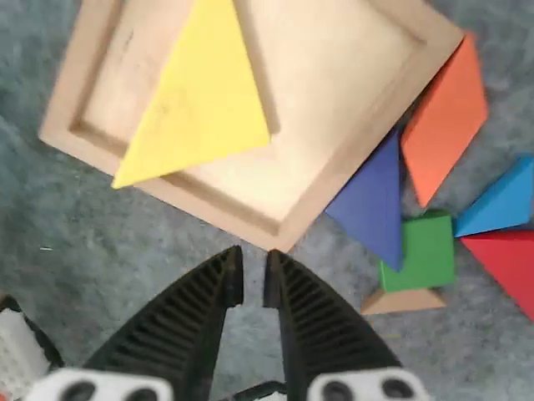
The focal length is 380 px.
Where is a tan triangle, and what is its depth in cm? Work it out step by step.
Pixel: (403, 299)
Edge pixels: (364, 302), (443, 297)
Size in the image = √((443 − 364)² + (302 − 297)²) = 79 px
Real size ≈ 4.1 cm
Depth = focal length × real size ÷ size in the image = 380 × 4.1 ÷ 79 = 19.7 cm
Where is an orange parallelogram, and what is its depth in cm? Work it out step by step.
Pixel: (444, 116)
Edge pixels: (420, 102), (473, 138)
Size in the image = √((473 − 420)² + (138 − 102)²) = 64 px
Real size ≈ 2.6 cm
Depth = focal length × real size ÷ size in the image = 380 × 2.6 ÷ 64 = 15.4 cm
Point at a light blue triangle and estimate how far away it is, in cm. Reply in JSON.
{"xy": [501, 200], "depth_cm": 16.9}
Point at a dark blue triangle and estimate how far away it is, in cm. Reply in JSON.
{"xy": [377, 200], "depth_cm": 16.6}
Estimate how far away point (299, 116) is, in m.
0.156
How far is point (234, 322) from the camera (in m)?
0.220
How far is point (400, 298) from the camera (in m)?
0.198
